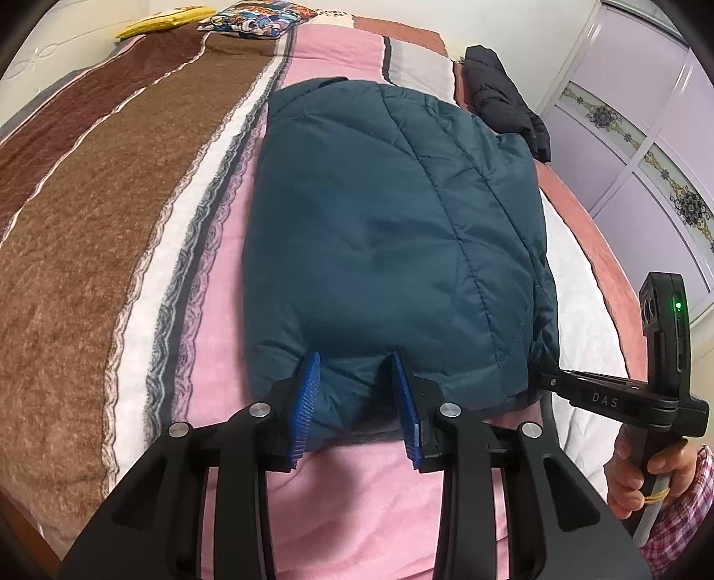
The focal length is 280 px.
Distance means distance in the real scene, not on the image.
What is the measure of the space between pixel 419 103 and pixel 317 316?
0.183m

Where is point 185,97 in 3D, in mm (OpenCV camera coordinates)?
(-323, -377, 355)

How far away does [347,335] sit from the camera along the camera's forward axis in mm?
121

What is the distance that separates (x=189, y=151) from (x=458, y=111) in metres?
0.307

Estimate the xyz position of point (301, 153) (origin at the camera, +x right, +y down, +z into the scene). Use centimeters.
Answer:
(-3.3, -8.8, 15.5)

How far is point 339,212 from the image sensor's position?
5.43 inches

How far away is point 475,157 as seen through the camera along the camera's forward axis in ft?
0.518

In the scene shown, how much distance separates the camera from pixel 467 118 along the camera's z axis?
0.178 meters

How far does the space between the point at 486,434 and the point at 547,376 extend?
0.159 metres

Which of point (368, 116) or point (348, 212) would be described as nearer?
point (348, 212)

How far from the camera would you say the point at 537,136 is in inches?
30.59

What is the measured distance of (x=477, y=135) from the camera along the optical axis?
0.171m

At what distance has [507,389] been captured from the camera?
0.143m

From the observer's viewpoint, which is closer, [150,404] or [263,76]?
[150,404]

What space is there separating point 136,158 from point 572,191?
204.8 cm

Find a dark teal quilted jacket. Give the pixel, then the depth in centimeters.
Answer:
[392, 214], 13.6 centimeters

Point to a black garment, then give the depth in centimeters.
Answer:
[504, 98], 77.8 centimeters

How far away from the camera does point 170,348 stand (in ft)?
0.538

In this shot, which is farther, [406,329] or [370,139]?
[370,139]

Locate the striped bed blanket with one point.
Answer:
(89, 223)
